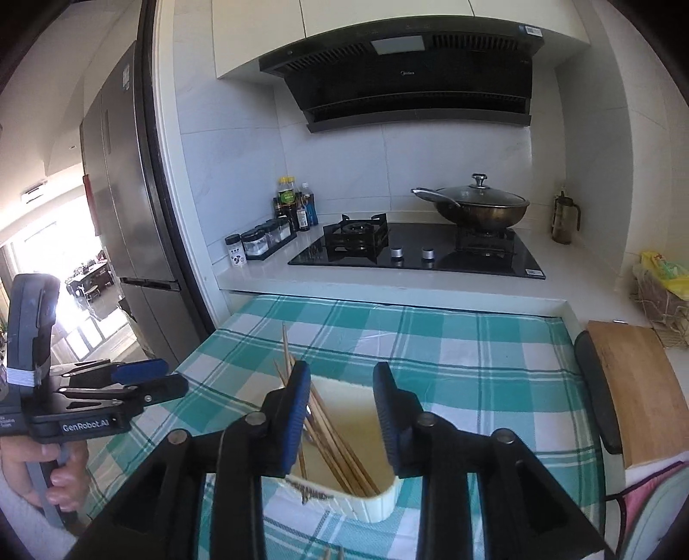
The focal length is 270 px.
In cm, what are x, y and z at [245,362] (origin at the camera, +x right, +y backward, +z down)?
(-20.4, -53.4, 14.0)

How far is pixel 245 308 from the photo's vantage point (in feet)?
2.414

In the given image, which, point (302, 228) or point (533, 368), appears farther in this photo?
point (302, 228)

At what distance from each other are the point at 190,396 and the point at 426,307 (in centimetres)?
56.2

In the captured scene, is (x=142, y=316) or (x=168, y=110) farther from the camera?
(x=142, y=316)

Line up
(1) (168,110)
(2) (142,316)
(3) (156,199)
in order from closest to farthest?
1. (1) (168,110)
2. (3) (156,199)
3. (2) (142,316)

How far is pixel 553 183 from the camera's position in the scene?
734mm

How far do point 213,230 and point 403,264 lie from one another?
2.055 feet

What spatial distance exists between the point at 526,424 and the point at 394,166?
1.015 m

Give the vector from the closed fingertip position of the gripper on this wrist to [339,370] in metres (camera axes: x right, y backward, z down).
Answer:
(-0.002, -0.356, 0.100)

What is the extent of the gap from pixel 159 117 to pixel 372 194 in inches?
35.31

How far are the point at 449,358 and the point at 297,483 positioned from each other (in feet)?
1.193

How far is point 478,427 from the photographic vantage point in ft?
1.067

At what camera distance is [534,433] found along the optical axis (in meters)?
0.281

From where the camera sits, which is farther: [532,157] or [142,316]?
[142,316]

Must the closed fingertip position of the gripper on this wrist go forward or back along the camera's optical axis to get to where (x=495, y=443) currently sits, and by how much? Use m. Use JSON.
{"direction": "back", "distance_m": 0.062}

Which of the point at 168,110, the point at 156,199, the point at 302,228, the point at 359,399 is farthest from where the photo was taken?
the point at 302,228

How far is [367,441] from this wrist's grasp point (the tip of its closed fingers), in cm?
22.7

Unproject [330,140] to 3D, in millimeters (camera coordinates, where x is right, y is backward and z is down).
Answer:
(-40, -1017, -692)

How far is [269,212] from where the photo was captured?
1.077 metres

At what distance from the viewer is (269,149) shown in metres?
1.014

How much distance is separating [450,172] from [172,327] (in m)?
1.419

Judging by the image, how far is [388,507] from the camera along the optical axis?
8.31 inches

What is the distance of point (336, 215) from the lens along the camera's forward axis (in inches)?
47.18

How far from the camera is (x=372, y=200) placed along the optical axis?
1104mm

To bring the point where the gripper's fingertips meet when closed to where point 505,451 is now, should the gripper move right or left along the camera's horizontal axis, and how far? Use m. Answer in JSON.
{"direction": "right", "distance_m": 0.053}

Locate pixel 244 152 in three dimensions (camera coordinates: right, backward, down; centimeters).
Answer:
(-37.6, -88.0, -57.2)
